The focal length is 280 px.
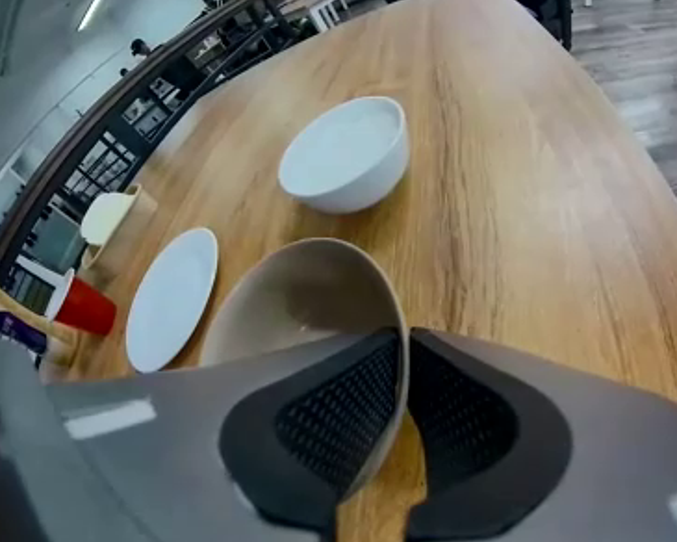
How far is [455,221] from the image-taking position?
0.161 metres

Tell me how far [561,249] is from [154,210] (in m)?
0.564

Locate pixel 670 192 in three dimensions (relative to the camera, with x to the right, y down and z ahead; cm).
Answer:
(18.4, -3.1, 8.5)

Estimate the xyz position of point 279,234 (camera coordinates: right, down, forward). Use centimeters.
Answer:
(-5.2, -3.0, 24.8)

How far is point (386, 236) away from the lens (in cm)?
18.5

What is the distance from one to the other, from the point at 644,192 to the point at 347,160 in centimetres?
19.8

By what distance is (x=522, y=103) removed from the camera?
16.5 cm

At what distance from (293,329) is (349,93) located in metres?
0.298

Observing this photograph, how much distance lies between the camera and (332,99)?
1.077 feet

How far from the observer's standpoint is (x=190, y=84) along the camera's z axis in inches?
86.14

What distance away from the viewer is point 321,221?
22.7cm

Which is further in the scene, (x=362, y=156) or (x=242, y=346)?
(x=362, y=156)

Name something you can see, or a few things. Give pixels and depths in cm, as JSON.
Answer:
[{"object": "tan bowl", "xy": [288, 301], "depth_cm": 16.2}]

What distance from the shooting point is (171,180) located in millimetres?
505

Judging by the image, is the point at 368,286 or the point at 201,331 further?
the point at 201,331

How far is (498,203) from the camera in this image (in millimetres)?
149

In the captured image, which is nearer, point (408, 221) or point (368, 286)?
point (368, 286)

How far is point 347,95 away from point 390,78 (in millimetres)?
60
